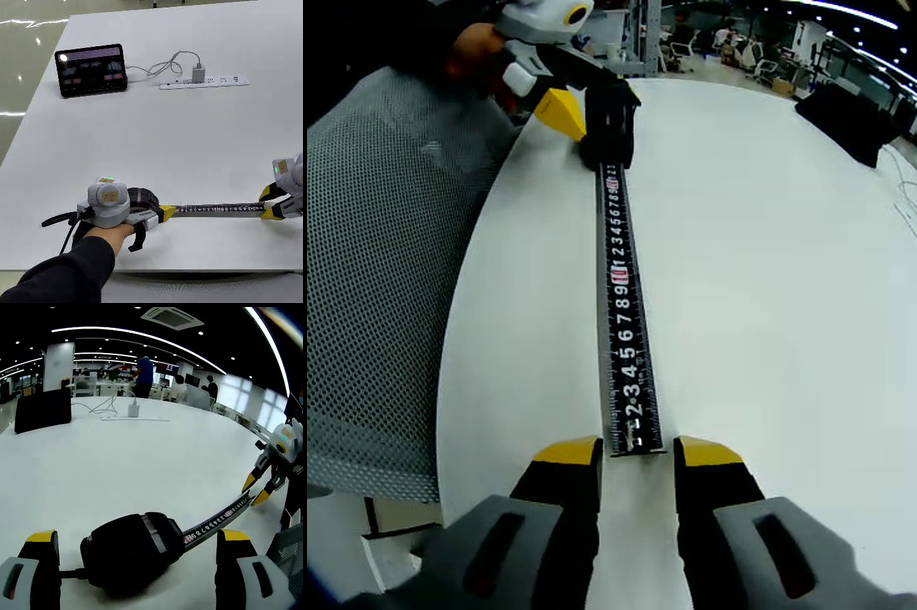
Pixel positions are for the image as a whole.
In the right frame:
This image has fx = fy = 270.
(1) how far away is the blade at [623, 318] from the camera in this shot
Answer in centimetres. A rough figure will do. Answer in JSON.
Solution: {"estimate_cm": 15}
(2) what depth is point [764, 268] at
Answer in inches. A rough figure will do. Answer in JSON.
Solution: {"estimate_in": 7}
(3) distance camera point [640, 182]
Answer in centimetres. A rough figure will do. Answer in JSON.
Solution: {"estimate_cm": 23}
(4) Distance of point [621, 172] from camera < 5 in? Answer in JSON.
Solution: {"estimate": false}
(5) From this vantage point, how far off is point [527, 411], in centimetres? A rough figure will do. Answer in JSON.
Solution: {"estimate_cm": 14}
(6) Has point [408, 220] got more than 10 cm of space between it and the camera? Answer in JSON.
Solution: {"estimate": true}
